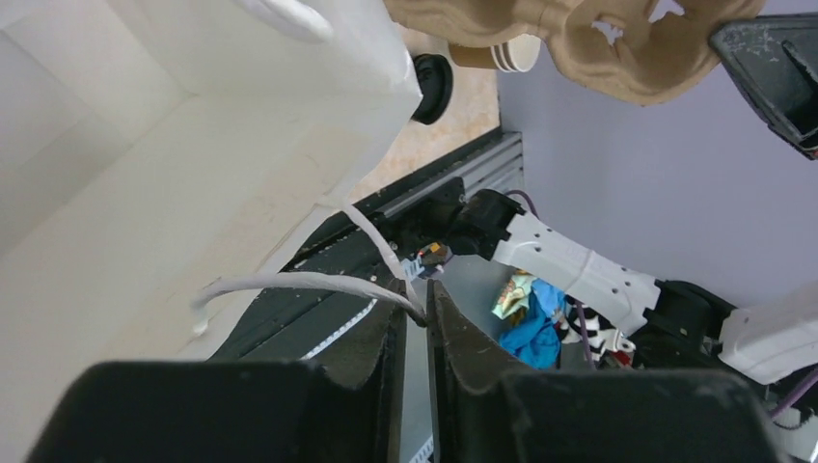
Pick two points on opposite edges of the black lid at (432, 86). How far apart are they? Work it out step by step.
True size ~ 9.1 cm
Edge pixels: (431, 124), (433, 55)
Apparent size = sqrt((433 - 431)**2 + (124 - 55)**2) = 69 px
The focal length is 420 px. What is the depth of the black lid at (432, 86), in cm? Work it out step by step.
Distance = focal length * true size / apparent size = 420 * 9.1 / 69 = 55.4 cm
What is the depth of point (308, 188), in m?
0.202
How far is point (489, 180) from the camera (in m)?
0.781
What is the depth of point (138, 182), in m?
0.293
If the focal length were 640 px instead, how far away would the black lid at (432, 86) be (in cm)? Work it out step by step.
Distance = focal length * true size / apparent size = 640 * 9.1 / 69 = 84.4 cm
